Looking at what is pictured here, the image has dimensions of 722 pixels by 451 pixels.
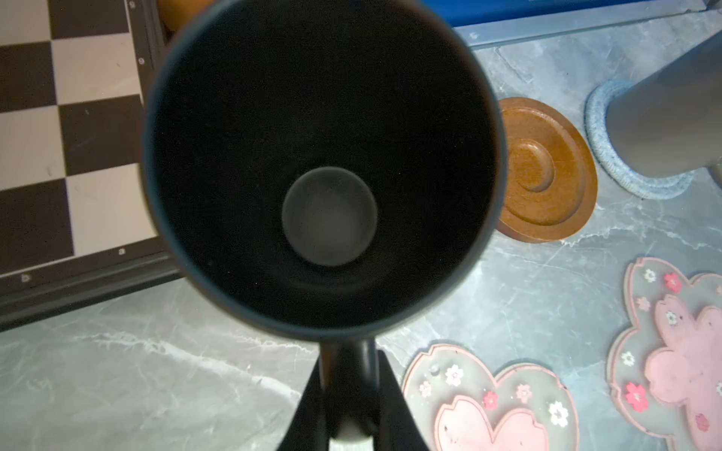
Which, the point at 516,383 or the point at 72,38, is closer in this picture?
the point at 72,38

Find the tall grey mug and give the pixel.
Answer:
[664, 109]

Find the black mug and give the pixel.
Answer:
[328, 156]

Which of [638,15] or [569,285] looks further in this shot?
[638,15]

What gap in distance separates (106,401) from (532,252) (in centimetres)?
27.7

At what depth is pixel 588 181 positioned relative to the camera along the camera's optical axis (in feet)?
0.646

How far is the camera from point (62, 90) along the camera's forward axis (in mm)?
125

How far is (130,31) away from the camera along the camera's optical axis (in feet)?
0.448

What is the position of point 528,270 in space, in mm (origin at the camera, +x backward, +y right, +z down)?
(-185, 129, 34)

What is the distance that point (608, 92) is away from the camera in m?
0.228

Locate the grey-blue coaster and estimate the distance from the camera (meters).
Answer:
(602, 148), 0.213 meters

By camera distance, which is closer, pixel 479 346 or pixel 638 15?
pixel 479 346

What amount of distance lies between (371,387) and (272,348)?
0.099m

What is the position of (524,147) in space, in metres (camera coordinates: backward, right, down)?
(-0.199, 0.136, -0.054)

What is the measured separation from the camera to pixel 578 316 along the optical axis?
184mm

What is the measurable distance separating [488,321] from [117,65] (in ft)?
0.853

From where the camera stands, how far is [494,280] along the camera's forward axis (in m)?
0.179

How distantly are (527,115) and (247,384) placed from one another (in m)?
0.265

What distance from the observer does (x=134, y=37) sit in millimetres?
136

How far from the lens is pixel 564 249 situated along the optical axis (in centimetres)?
19.4
